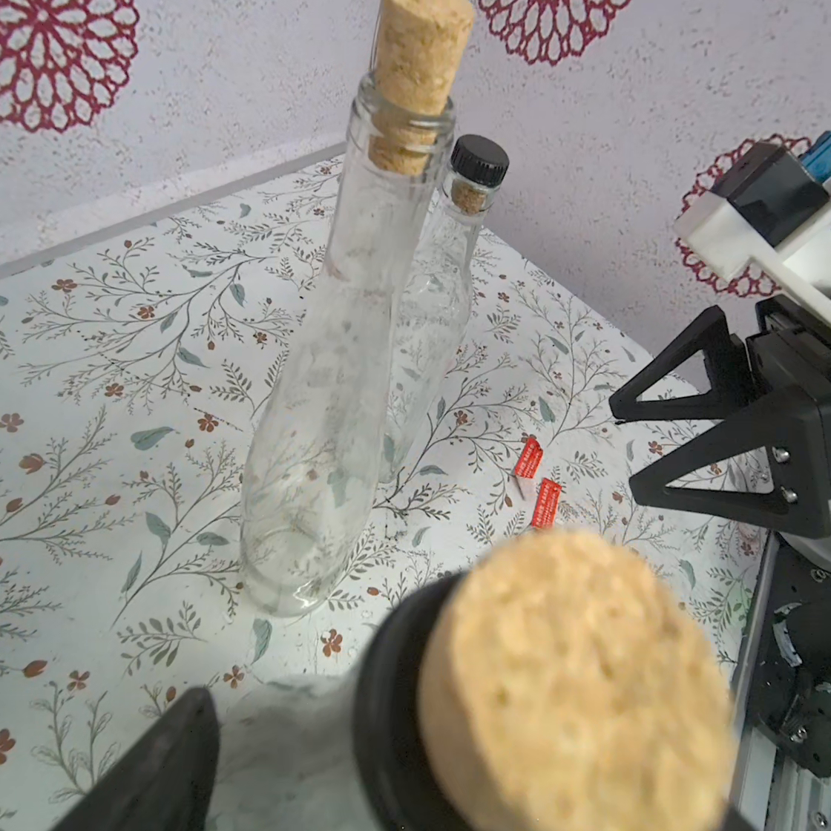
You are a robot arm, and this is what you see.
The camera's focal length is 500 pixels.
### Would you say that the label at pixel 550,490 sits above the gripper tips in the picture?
yes

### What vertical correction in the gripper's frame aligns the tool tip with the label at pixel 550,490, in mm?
down 179

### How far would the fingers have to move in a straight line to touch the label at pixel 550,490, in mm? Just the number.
406

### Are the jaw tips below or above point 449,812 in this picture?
above

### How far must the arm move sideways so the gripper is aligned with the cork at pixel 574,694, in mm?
right 17

